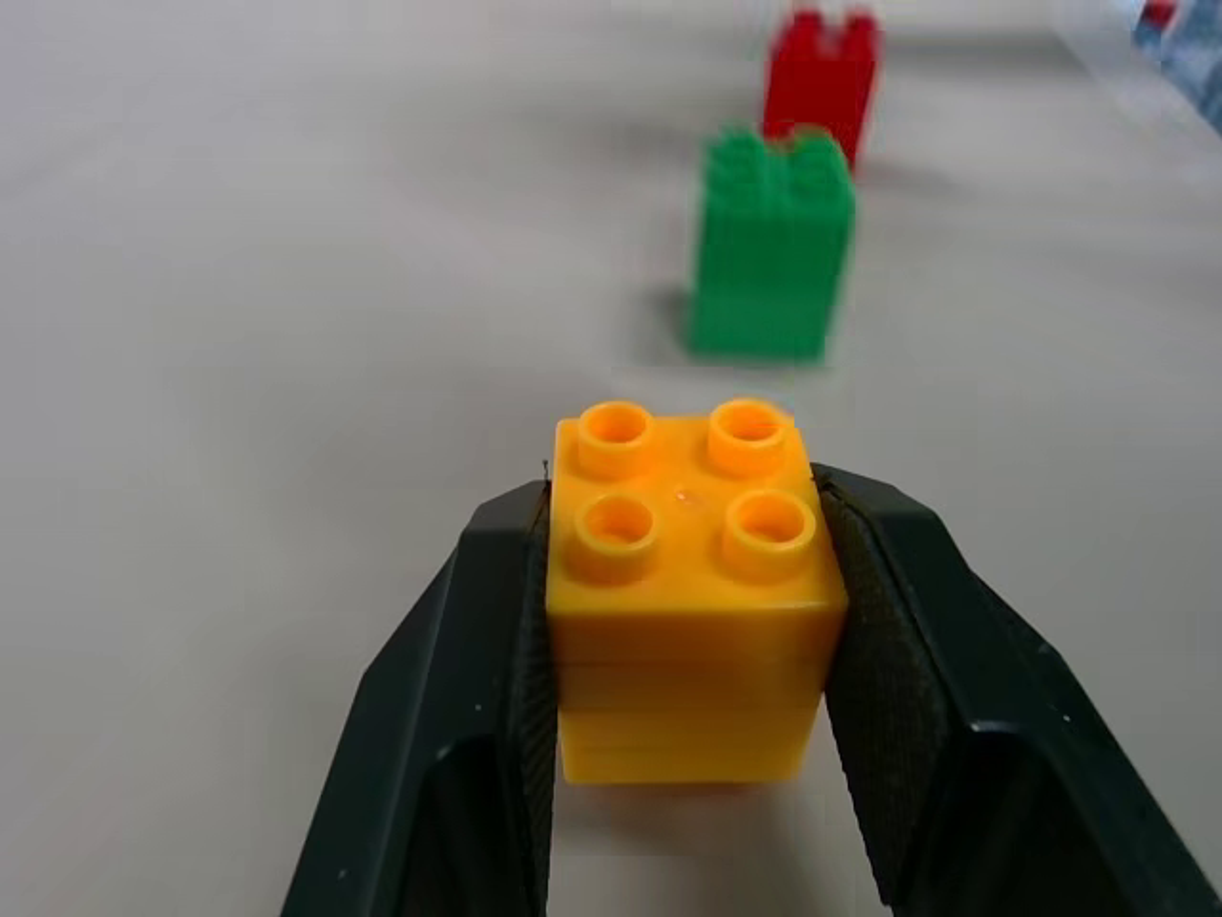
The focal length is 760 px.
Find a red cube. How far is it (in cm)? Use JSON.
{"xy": [821, 85], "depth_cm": 21.0}
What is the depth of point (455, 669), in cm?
6.3
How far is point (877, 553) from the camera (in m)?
0.072
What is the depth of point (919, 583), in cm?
6.7
